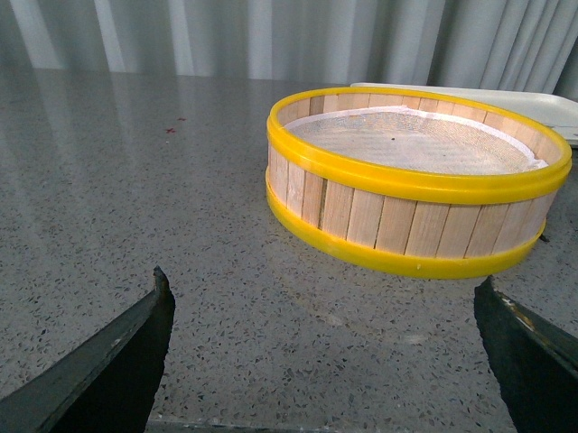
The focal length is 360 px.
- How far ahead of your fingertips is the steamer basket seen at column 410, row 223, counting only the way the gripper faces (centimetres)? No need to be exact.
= 10
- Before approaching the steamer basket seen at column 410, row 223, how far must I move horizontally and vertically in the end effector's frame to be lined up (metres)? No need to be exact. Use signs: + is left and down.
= -0.06, 0.03
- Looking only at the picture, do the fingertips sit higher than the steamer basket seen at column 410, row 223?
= no
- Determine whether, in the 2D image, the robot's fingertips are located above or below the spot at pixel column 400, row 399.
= above
